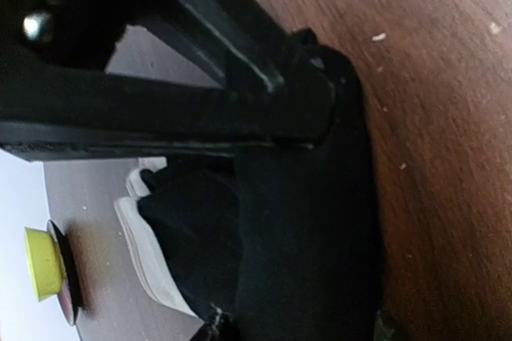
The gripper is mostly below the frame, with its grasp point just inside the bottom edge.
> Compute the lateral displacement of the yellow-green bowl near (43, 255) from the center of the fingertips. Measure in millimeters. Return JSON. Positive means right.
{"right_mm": -343}
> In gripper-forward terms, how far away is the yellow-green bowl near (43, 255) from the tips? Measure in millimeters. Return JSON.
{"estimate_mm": 212}
